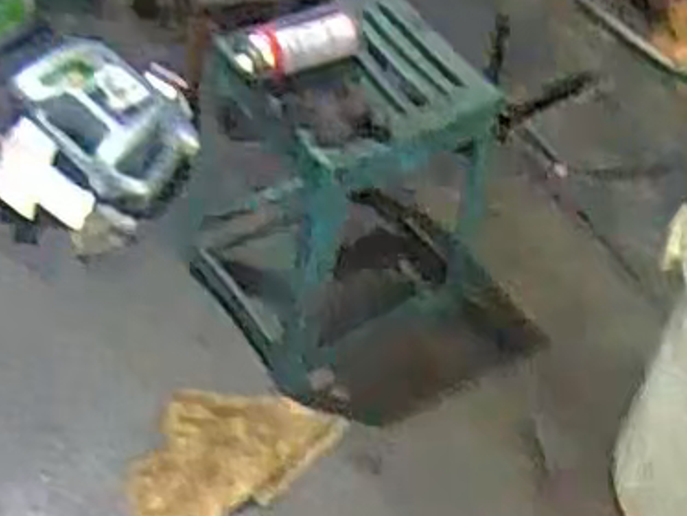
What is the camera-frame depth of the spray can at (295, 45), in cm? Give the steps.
Opposite edges: (234, 62), (358, 26)
Physical span parallel to the image plane ≈ 16.4 cm
Apparent span = sqrt((358 - 234)^2 + (62 - 26)^2) = 129 px
Focal length ≈ 1190 px
Distance from the camera = focal length * physical span / apparent span = 1190 * 16.4 / 129 = 151.3 cm
